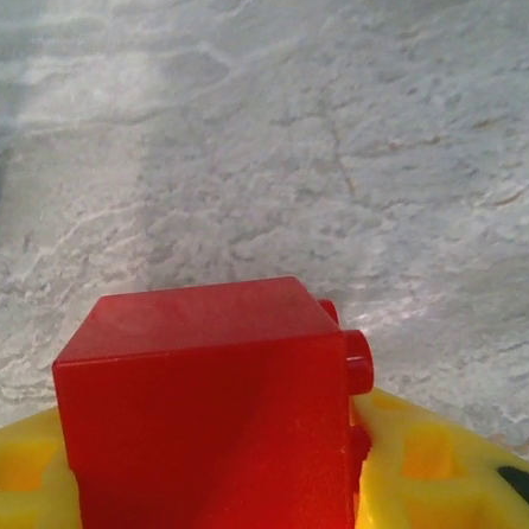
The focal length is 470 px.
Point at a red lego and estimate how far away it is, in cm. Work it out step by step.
Position in the image: (204, 405)
Edges: (58, 403), (349, 403)
Apparent size = 349 − 58 = 291 px
Actual size ≈ 3.8 cm
Depth = focal length × actual size / apparent size = 470 × 3.8 / 291 = 6.1 cm
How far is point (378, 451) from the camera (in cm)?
6.7
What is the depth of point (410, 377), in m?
0.101
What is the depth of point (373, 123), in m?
0.092
